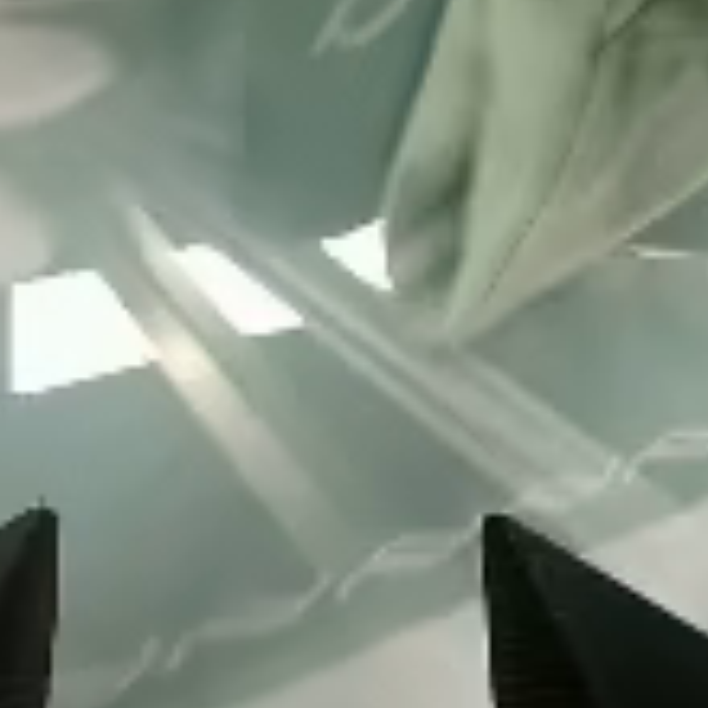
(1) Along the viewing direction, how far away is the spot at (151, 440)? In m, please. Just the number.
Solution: 0.238
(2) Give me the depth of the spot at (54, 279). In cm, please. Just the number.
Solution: 21.4
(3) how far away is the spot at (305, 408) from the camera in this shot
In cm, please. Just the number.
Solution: 25.4
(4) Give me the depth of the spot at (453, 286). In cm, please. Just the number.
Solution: 26.2
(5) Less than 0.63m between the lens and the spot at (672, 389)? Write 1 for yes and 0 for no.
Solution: 1
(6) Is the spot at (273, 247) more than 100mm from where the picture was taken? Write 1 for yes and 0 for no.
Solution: 1
